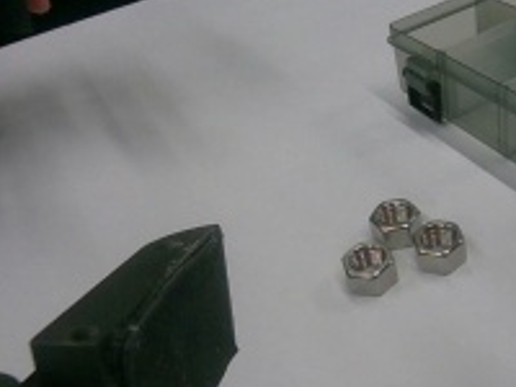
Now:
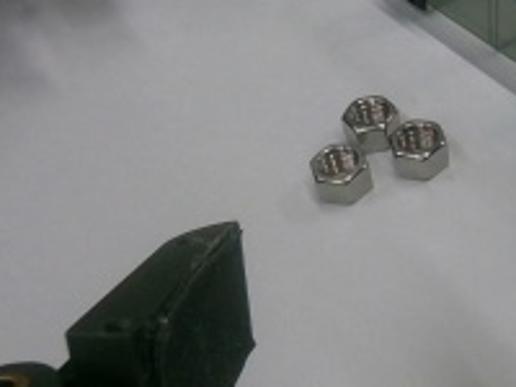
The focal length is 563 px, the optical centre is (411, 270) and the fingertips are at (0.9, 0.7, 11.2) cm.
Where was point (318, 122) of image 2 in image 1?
[348, 222]
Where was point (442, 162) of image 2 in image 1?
[461, 258]
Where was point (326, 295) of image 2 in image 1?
[357, 379]
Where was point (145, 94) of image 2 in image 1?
[189, 197]
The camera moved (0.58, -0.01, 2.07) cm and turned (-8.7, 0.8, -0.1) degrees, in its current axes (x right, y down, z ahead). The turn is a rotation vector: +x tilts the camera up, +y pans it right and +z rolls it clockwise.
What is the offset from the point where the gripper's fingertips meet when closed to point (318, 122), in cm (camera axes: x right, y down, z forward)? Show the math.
In image 1: (348, 222)
Lens distortion: small
Corrected for the turn = (348, 222) rotated by (8.7, -0.8, 0.1) degrees = (338, 134)
Parallax in x = 338 - 318 = 20 px
Pixels from centre = 338 - 411 = -73 px
Depth = (focal length * move right - pixels from centre * move ahead) / parallax = (563 * 0.58 - (-73) * 2.07) / 20 = (326.54 - (-151.11)) / 20 = 477.65 / 20 = 23.9 cm
Right of the camera = (x - centre x) * depth / focal length = (318 - 411) * 23.9 / 563 = -3.9 cm
Down from the camera = (y - centre y) * depth / focal length = (122 - 270) * 23.9 / 563 = -6.3 cm
From the fingertips = (right, down, depth) - fingertips = (-3.9, -6.3, 23.9) - (0.9, 0.7, 11.2) = (-4.8, -7.0, 12.7) cm
Between the fingers? no
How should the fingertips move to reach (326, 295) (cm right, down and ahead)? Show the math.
In image 1: (357, 379)
Lens distortion: small
Corrected for the turn = (357, 379) rotated by (8.7, -0.8, 0.1) degrees = (350, 292)
Parallax in x = 350 - 326 = 24 px
Pixels from centre = 350 - 411 = -61 px
Depth = (focal length * move right - pixels from centre * move ahead) / parallax = (563 * 0.58 - (-61) * 2.07) / 24 = (326.54 - (-126.27)) / 24 = 452.81 / 24 = 18.9 cm
Right of the camera = (x - centre x) * depth / focal length = (326 - 411) * 18.9 / 563 = -2.9 cm
Down from the camera = (y - centre y) * depth / focal length = (295 - 270) * 18.9 / 563 = 0.8 cm
From the fingertips = (right, down, depth) - fingertips = (-2.9, 0.8, 18.9) - (0.9, 0.7, 11.2) = (-3.8, 0.1, 7.7) cm
Between the fingers? no
